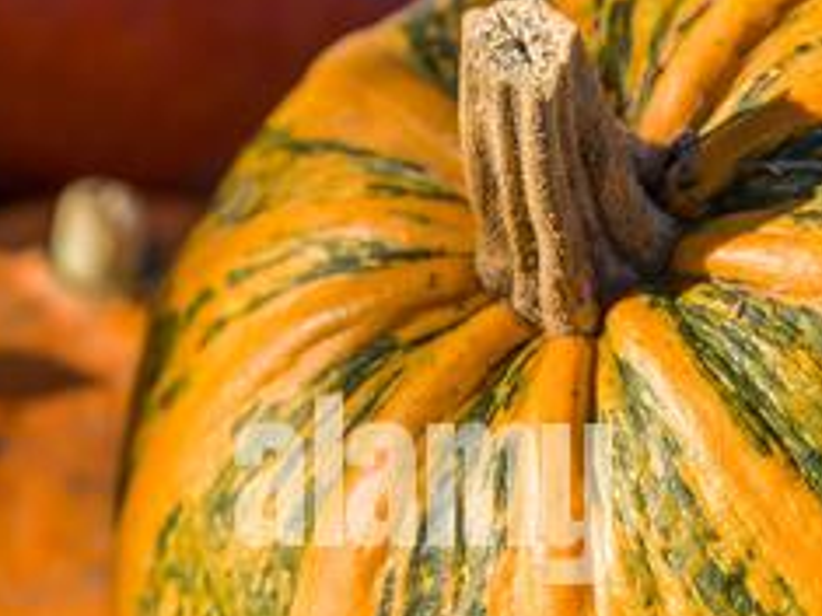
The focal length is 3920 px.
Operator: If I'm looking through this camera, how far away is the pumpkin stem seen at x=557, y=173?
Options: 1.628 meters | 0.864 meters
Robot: 0.864 meters
